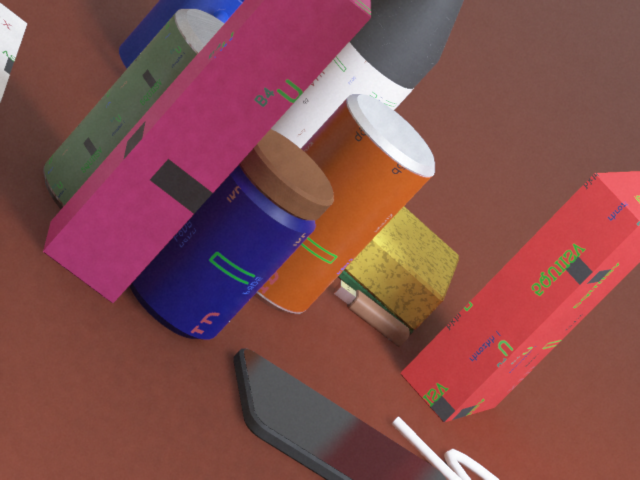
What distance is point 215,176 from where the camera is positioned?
122.8cm

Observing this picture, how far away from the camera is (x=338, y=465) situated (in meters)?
1.283

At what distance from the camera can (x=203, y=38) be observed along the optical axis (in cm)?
127.0

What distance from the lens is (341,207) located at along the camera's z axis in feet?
4.505

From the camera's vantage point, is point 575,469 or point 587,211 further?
point 575,469

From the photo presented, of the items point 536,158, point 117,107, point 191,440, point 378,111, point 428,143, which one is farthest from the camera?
point 536,158

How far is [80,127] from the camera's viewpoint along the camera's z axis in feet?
4.277

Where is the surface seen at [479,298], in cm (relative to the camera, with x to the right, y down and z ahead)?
(9.5, 3.5, 144.6)

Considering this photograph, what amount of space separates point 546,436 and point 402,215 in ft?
0.558

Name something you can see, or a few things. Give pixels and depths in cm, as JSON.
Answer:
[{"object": "sponge", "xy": [404, 270], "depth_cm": 151.0}, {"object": "can", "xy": [364, 192], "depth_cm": 136.9}]

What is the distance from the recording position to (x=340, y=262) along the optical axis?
1.397 m

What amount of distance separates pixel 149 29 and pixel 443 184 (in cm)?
36.7

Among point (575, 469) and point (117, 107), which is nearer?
point (117, 107)

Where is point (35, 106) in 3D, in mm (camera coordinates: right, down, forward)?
(-162, -76, 1385)

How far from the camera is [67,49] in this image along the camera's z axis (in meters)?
1.488

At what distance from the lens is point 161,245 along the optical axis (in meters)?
1.244

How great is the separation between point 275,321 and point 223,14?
0.701ft

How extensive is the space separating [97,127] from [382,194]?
0.177 meters
